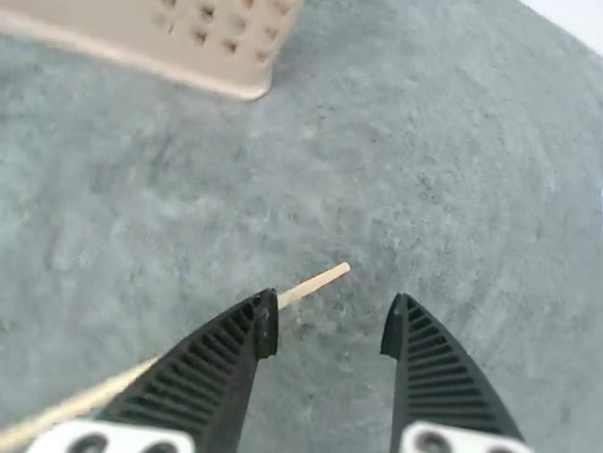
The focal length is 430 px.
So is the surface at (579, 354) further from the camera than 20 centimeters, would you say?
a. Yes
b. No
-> a
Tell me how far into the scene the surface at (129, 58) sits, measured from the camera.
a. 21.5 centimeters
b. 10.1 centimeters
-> a
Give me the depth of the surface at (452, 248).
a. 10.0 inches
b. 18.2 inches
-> a
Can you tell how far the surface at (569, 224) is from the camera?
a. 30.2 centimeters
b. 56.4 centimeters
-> a
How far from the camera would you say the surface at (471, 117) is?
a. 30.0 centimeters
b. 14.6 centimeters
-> a
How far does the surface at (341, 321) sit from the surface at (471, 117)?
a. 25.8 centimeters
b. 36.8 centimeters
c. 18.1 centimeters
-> c
